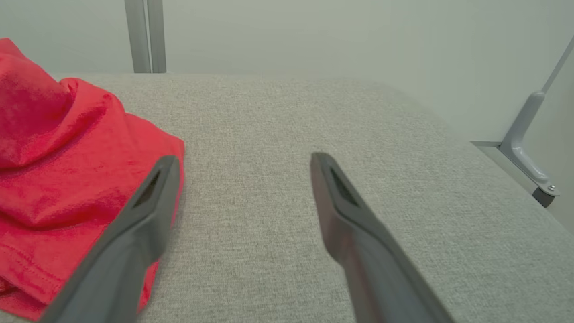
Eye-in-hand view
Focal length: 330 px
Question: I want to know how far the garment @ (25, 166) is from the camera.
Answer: Around 19.7 cm.

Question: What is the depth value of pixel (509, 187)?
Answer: The camera is 35.0 cm from pixel (509, 187).

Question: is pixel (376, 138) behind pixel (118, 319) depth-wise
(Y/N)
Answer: Y.

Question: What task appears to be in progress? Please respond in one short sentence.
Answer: The gripper appears to be handling or preparing to handle a piece of red fabric on a grey surface.

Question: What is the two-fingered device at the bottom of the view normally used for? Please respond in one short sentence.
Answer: It is normally used for grasping and moving objects.

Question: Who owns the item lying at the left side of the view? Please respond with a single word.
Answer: Unknown

